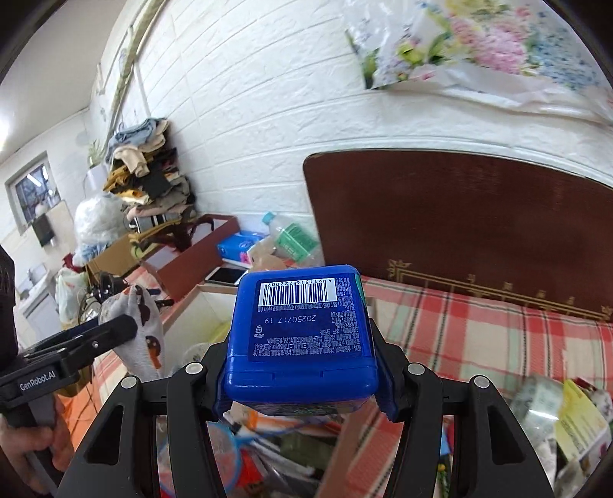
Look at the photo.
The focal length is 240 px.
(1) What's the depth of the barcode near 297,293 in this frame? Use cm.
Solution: Somewhere near 9.5 cm.
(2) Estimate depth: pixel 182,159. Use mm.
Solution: Estimated at 661 mm.
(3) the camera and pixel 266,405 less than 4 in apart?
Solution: Yes
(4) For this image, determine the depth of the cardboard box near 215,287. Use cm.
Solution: The camera is 36.5 cm from the cardboard box near 215,287.
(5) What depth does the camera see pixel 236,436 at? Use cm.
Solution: 16.2 cm or so.
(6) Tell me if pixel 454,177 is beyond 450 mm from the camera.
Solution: No
